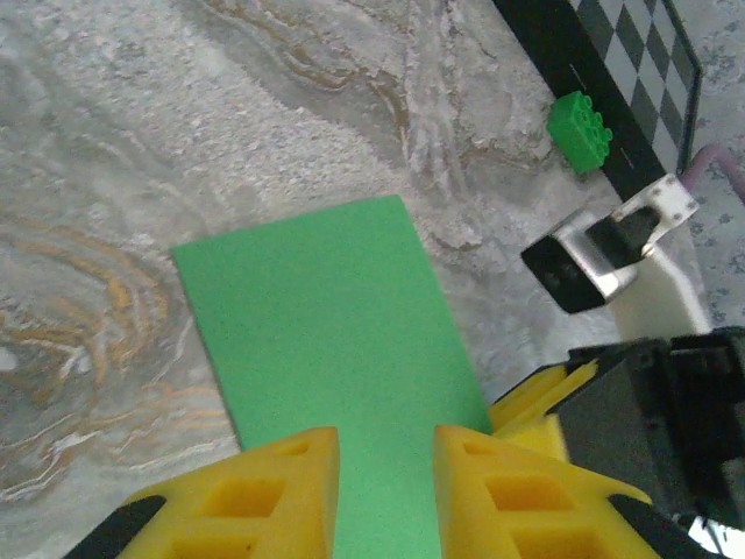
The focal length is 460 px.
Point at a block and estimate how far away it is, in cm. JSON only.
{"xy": [577, 131], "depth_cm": 31.6}
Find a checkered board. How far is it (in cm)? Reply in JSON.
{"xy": [622, 51], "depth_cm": 32.6}
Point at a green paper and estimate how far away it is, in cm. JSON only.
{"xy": [327, 326], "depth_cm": 19.1}
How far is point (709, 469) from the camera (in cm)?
16.6
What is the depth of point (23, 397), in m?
0.127
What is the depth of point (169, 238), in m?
0.157
